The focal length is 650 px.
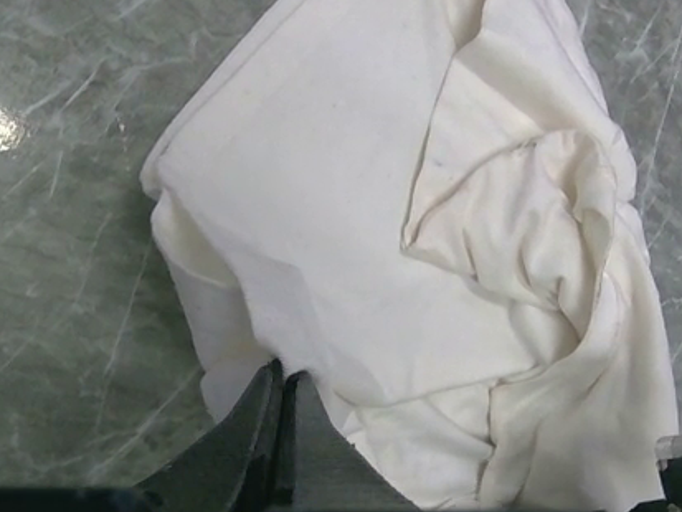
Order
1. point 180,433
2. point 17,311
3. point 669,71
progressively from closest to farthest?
point 17,311 < point 180,433 < point 669,71

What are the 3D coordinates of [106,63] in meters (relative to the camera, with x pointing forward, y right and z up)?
(0.275, -0.099, 0.081)

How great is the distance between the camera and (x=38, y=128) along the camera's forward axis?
10.34 inches

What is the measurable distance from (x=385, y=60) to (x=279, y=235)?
107 millimetres

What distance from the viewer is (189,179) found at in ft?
0.957

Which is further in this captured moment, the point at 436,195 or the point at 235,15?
the point at 436,195

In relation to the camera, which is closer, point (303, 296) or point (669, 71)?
point (303, 296)

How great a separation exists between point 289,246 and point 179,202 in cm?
6.7

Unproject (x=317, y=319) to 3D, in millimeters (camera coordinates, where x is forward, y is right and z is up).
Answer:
(332, -12, -33)

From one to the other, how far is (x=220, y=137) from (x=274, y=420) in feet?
0.699

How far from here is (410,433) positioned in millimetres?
367

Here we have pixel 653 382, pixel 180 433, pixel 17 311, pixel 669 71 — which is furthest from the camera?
pixel 669 71

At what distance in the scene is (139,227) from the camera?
0.287 metres

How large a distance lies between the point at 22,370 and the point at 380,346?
0.178 m

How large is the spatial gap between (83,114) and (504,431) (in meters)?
0.295

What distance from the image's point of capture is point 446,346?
0.368m

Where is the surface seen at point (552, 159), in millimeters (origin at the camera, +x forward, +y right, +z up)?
(370, 118, 53)

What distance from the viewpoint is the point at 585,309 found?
0.381 metres

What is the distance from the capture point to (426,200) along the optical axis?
35.4 cm

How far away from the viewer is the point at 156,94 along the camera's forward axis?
0.943 ft

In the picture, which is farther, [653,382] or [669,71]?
[669,71]

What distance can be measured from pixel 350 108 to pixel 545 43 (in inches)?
4.44

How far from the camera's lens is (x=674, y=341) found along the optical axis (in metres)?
0.522
